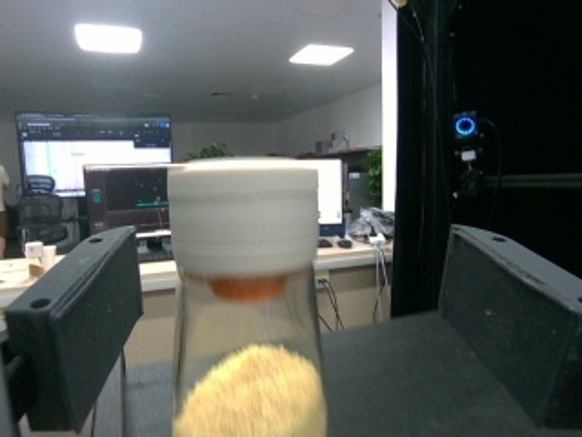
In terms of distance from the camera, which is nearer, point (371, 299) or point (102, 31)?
point (371, 299)

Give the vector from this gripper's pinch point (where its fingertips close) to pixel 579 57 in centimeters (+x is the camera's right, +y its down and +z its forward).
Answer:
(66.0, -37.8, 84.5)

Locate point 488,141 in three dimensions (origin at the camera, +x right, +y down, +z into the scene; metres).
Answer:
(0.556, -0.219, 1.161)

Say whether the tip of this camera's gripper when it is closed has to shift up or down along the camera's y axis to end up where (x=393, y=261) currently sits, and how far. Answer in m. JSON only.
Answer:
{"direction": "down", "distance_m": 0.125}

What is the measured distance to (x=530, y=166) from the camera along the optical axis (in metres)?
1.078

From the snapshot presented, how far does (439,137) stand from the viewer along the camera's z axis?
1.181 m

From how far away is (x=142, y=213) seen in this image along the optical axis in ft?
5.364

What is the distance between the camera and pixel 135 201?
5.350ft

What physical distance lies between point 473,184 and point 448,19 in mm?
480

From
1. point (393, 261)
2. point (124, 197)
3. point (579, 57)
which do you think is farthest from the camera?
point (124, 197)

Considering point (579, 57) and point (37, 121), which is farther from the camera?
point (37, 121)

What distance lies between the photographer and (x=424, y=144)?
121.7 centimetres

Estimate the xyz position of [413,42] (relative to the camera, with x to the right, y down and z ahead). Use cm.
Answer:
(35.7, -51.4, 118.4)

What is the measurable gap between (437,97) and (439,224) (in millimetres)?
369

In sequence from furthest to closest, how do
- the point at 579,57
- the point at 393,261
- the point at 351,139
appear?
the point at 351,139, the point at 393,261, the point at 579,57

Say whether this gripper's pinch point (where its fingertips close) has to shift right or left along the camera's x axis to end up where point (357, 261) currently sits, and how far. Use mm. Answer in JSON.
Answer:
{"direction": "right", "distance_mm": 240}

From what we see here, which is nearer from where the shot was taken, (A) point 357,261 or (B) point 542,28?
(B) point 542,28

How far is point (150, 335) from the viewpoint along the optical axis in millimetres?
1190

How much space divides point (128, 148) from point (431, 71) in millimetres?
4465

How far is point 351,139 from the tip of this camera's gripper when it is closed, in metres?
5.710

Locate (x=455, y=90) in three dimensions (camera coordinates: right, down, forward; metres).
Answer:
(0.485, -0.381, 1.210)

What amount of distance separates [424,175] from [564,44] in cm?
44.4

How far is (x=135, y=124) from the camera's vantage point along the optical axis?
4903 millimetres

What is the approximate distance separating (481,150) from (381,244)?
55.6 cm

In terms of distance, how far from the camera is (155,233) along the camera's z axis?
1.623m

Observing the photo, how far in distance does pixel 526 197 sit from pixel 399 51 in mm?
540

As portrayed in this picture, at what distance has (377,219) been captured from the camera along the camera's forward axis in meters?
1.808
